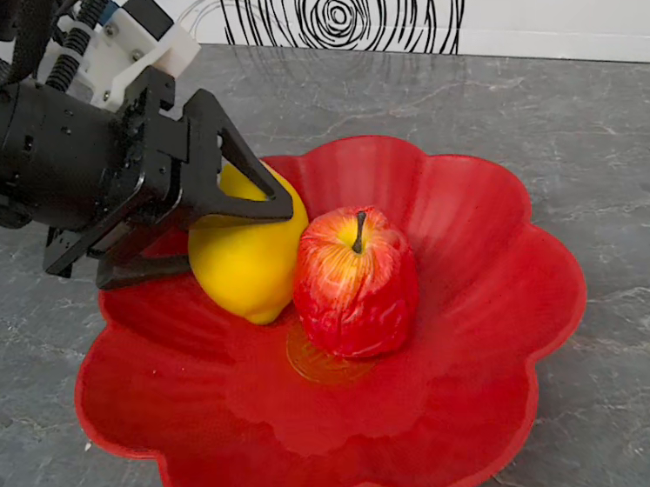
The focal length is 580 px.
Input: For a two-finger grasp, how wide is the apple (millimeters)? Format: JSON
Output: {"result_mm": 62}
